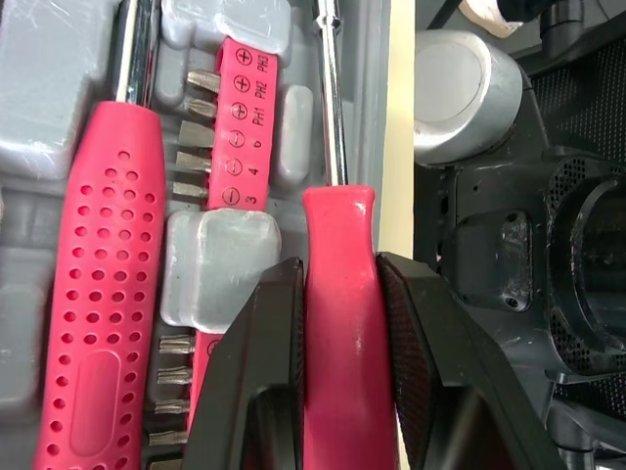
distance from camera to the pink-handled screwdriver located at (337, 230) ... 3.6 inches
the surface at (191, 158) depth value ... 4.2 inches
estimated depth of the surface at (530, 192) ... 8.2 inches
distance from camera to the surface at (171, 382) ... 3.9 inches
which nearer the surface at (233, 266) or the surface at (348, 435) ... The surface at (348, 435)
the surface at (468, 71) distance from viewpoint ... 9.4 inches
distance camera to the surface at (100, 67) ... 3.8 inches
